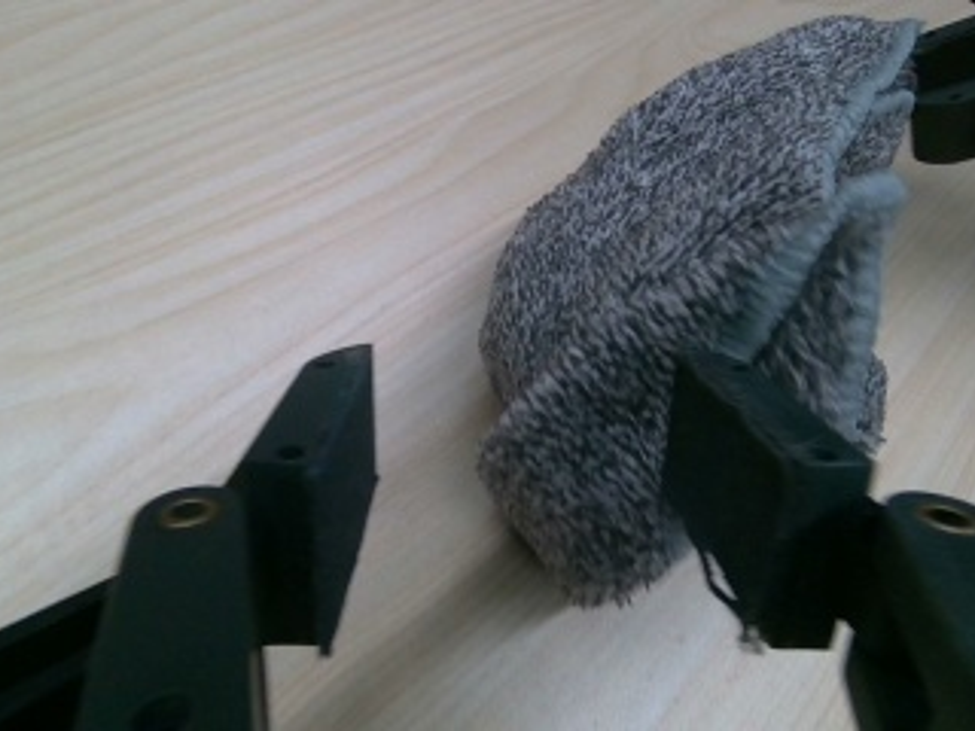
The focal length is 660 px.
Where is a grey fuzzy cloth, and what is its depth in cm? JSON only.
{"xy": [702, 245], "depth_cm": 11.8}
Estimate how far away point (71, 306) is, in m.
0.161
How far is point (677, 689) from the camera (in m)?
0.144
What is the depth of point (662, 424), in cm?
10.3
